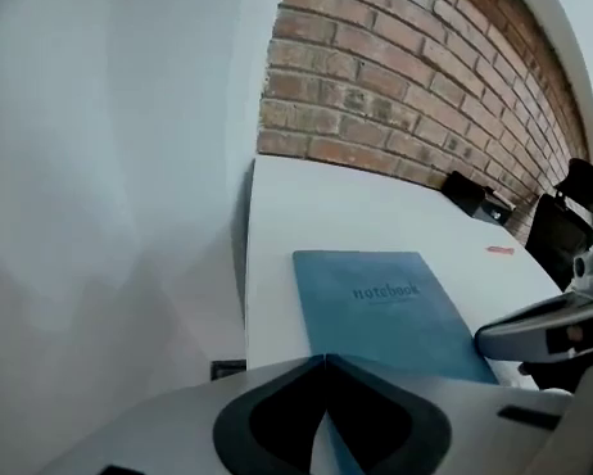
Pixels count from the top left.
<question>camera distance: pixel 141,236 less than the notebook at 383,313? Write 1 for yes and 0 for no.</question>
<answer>0</answer>
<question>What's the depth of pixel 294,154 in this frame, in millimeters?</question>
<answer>424 millimeters</answer>
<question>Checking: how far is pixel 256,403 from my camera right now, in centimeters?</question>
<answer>4.9 centimeters</answer>
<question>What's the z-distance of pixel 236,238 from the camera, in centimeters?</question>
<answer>31.7 centimeters</answer>
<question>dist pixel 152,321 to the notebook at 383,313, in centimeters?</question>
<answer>38.1 centimeters</answer>
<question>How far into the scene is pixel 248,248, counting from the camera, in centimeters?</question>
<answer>18.2 centimeters</answer>
